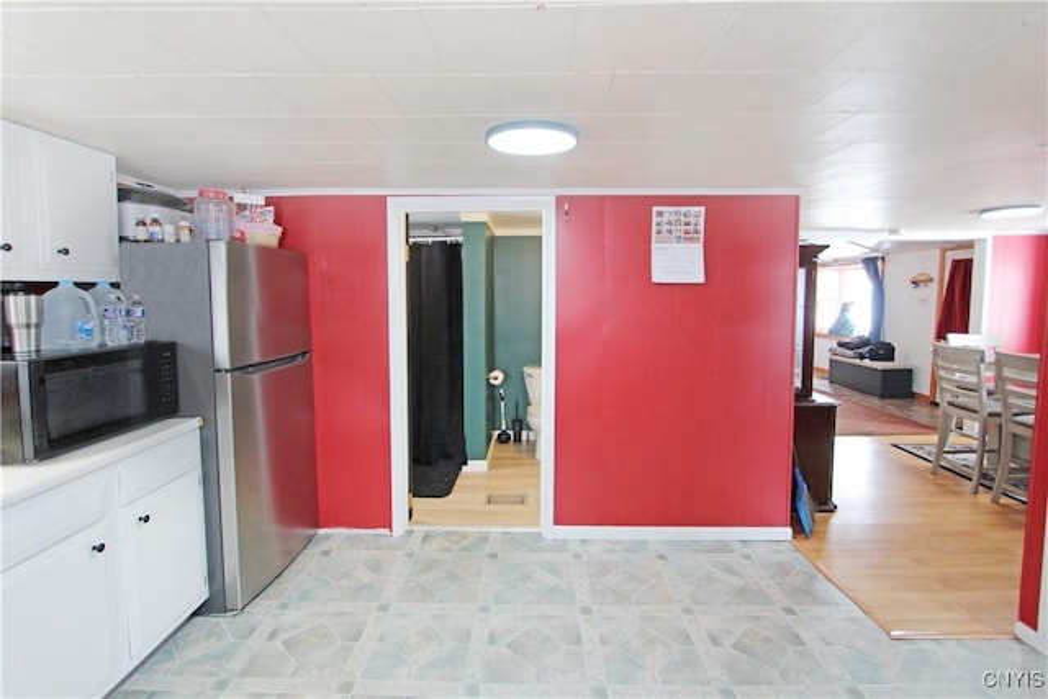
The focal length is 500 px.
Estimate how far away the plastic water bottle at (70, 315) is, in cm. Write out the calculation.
Edges: (70, 280), (70, 349)
Actual span ≈ 26.4 cm
Apparent span = 349 − 280 = 69 px
Distance from the camera = focal length × actual span ÷ apparent span = 500 × 26.4 ÷ 69 = 191.3 cm
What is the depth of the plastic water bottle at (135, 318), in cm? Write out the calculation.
Edges: (136, 294), (136, 343)
Actual span ≈ 20.4 cm
Apparent span = 343 − 294 = 49 px
Distance from the camera = focal length × actual span ÷ apparent span = 500 × 20.4 ÷ 49 = 208.2 cm
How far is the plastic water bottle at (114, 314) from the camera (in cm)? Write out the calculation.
Edges: (113, 290), (115, 345)
Actual span ≈ 22.2 cm
Apparent span = √((115 − 113)² + (345 − 290)²) = 55 px
Distance from the camera = focal length × actual span ÷ apparent span = 500 × 22.2 ÷ 55 = 201.8 cm
